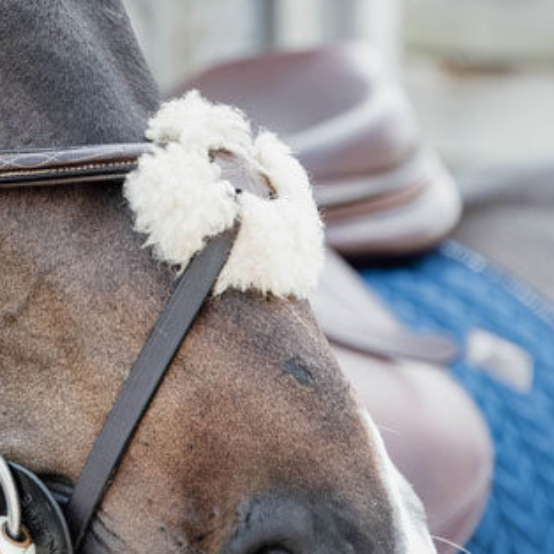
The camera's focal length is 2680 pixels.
Prompt: Which is further off, the sheepskin noseband cover located at (216, 205) or pixel (406, 237)?
Response: Pixel (406, 237).

Prompt: What depth would a depth sensor at the camera report for pixel (514, 401)?
Response: 171.1 centimeters.

Prompt: depth of pixel (48, 131)
Response: 114.1 centimeters.

Prompt: Distance from the sheepskin noseband cover located at (216, 205) to pixel (406, 237)?
Response: 77.9 centimeters.

